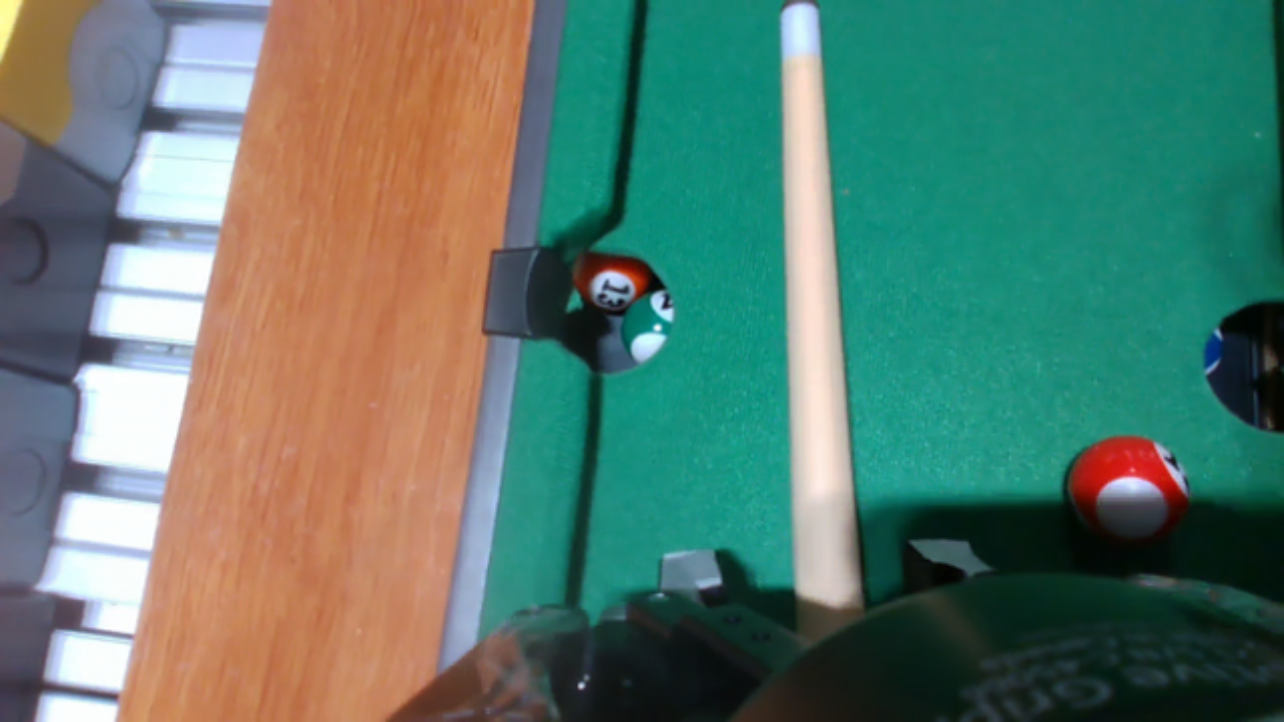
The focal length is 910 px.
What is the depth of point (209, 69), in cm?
34.4
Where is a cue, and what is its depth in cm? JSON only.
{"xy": [827, 584], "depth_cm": 21.5}
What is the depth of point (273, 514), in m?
0.30
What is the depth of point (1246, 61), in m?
0.25
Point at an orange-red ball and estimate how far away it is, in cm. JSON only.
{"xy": [612, 277], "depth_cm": 27.5}
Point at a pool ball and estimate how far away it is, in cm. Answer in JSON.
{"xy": [1126, 484], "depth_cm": 20.7}
